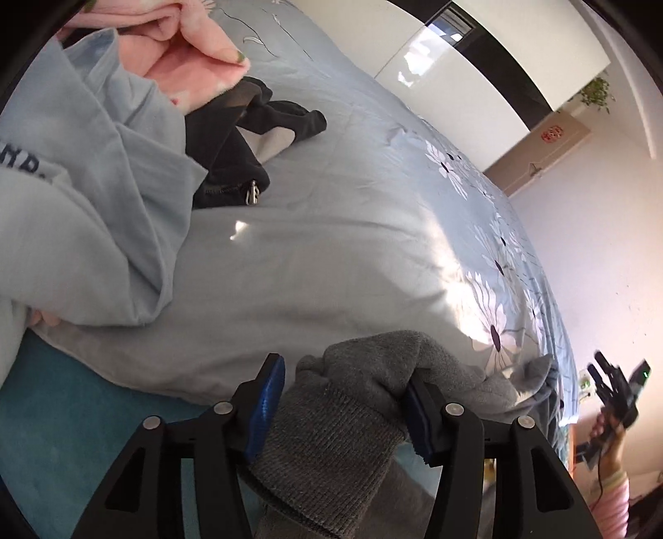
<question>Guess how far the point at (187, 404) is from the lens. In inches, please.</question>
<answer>5.5 inches</answer>
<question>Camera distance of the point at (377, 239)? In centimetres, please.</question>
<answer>29.6 centimetres</answer>
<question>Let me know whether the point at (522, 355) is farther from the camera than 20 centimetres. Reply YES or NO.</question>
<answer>YES</answer>
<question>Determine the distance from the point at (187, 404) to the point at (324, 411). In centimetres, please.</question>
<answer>11.0 centimetres</answer>
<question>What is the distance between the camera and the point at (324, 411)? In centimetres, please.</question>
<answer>9.6 centimetres</answer>
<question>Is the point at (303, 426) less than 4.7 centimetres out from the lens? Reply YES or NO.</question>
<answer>NO</answer>
